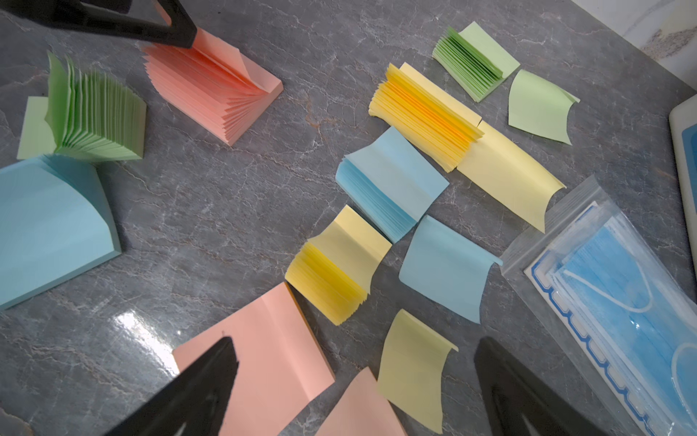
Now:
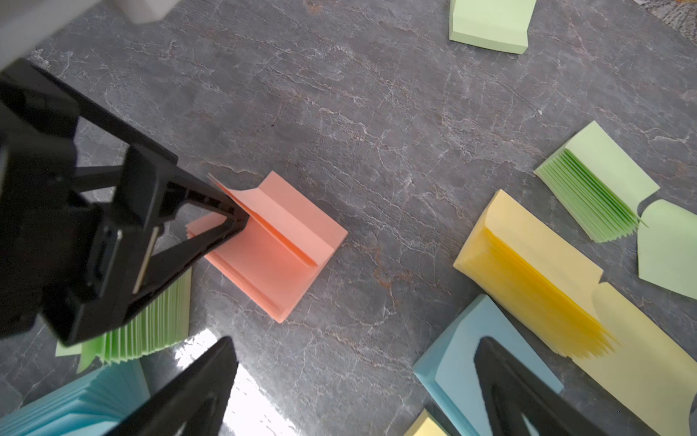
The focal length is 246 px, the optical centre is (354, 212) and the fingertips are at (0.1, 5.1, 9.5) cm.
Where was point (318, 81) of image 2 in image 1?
out of view
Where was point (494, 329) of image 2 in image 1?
[397, 149]
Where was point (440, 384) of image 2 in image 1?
[348, 160]
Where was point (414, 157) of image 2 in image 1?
[338, 41]
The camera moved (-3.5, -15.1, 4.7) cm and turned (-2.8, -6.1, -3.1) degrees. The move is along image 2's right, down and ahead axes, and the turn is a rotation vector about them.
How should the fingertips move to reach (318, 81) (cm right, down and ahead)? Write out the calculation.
Same point in image 1: out of view, so can't triangulate
Depth by eye: about 24.1 cm
Right of the camera: about -3.6 cm
Down from the camera: about -11.9 cm
From the fingertips = (right, down, depth) - fingertips = (-3.6, -11.9, 24.1) - (0.1, 5.1, 9.5) = (-3.7, -17.0, 14.6) cm
Between the fingers? no
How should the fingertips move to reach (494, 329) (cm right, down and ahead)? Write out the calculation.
Same point in image 1: (397, 149)
Lens distortion: small
Without the rotation = (397, 149) rotated by (2.8, 6.1, 3.1) degrees = (429, 137)
Shift in y = 137 - 329 = -192 px
Pixels from centre = 137 - 212 = -75 px
Depth = (focal length * move down - pixels from centre * move ahead) / shift = (246 * (-15.1) - (-75) * 4.7) / (-192) = (-3714.6 - (-352.5)) / (-192) = -3362.1 / (-192) = 17.5 cm
Right of the camera: about 9.9 cm
Down from the camera: about 7.8 cm
From the fingertips = (right, down, depth) - fingertips = (9.9, 7.8, 17.5) - (0.1, 5.1, 9.5) = (9.8, 2.7, 8.0) cm
Between the fingers? no
